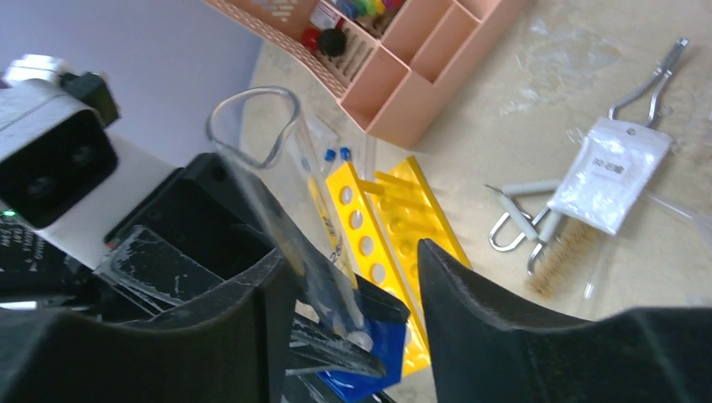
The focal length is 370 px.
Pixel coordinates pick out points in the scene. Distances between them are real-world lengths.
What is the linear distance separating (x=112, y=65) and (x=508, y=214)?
677 mm

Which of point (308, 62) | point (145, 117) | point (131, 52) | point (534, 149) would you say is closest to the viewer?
point (534, 149)

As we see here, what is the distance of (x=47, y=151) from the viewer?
123mm

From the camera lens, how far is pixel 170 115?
0.709 m

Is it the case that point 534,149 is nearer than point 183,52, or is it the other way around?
point 534,149

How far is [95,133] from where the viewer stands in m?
0.137

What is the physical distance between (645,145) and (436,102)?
0.691ft

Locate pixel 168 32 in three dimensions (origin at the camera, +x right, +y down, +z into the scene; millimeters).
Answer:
(-355, -320, 658)

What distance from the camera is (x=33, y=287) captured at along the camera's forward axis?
0.597ft

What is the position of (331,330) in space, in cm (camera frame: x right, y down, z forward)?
(-1.4, 5.3, 15.6)

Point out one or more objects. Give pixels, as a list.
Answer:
- clear measuring cylinder (286, 193)

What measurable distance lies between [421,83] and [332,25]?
10.12 inches

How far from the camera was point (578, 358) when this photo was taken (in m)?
0.041

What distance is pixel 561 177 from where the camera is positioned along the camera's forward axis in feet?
1.161

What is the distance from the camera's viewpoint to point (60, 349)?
0.109 feet

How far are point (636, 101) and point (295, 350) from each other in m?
0.355

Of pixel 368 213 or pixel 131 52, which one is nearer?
pixel 368 213

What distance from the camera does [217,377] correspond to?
0.061 m
